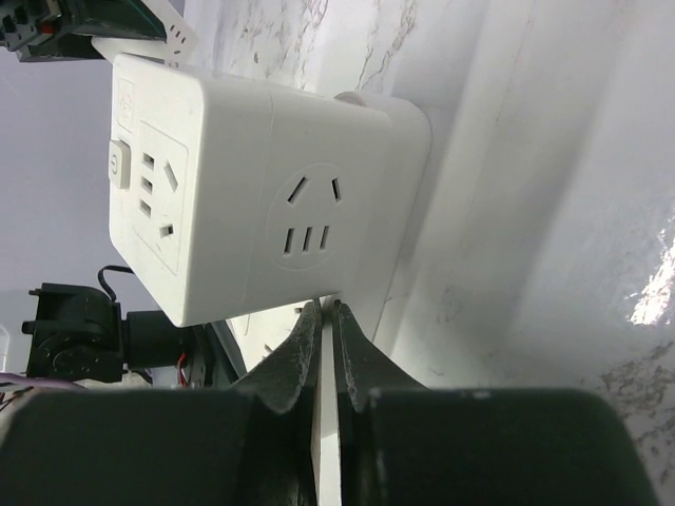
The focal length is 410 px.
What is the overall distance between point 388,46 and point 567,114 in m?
0.09

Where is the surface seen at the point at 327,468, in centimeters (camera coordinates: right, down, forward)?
(-0.4, 10.7, 20.5)

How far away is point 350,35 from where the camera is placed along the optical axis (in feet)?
0.63

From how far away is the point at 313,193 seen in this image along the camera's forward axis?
0.11 meters

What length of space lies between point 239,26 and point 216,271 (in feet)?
1.03

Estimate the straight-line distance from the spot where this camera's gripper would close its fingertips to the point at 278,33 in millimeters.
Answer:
207

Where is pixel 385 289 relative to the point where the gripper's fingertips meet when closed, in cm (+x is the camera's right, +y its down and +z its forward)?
(2.2, -0.7, 1.4)

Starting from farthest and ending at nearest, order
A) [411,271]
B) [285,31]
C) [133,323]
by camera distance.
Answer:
1. [133,323]
2. [285,31]
3. [411,271]

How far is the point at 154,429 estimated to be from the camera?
3.2 cm

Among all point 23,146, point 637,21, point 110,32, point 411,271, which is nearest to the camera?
point 637,21

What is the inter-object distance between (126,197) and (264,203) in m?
0.04

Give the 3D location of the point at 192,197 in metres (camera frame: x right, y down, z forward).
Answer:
(-0.031, -0.012, 0.088)

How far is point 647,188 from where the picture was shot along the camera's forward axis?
0.09 metres

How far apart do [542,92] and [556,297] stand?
0.06 m

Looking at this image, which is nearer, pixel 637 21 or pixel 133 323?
pixel 637 21

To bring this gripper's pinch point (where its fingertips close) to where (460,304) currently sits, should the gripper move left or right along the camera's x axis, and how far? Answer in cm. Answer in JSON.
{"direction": "right", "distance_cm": 4.2}

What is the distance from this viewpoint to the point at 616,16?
0.309 ft

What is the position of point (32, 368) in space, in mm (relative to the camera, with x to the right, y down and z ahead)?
(-268, 101, 360)

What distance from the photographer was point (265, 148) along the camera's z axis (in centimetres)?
9.4

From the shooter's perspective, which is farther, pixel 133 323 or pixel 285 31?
pixel 133 323

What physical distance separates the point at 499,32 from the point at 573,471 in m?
0.13

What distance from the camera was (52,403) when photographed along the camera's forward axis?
0.03 metres

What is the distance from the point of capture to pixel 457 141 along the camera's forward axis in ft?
0.44

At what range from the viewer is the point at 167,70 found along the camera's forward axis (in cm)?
8.9

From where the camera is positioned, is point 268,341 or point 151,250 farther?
point 268,341

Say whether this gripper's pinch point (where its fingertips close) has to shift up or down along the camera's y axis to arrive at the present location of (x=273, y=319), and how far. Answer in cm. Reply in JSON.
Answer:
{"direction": "down", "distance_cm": 2.2}

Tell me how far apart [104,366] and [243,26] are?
1.094 feet
